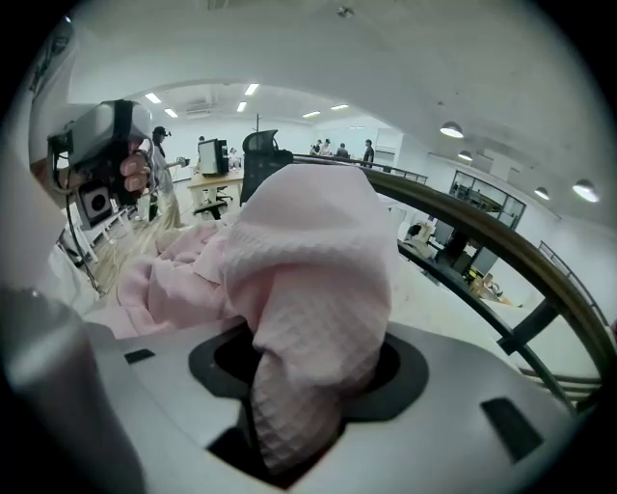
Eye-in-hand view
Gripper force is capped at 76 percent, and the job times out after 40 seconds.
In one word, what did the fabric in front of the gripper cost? Unknown
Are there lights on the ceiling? Yes, there are several.
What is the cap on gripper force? The gripper force is capped at 76 percent.
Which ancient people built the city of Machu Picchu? The Inca.
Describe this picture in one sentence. A fisheye view of a bright, white-walled room shows a gripper with a pale pink textured cloth in front of it, a hand holding a device on the left, and people in the background.
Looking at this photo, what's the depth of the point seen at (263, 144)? The distance between the lens and the point seen at (263, 144) is 0.773 metres.
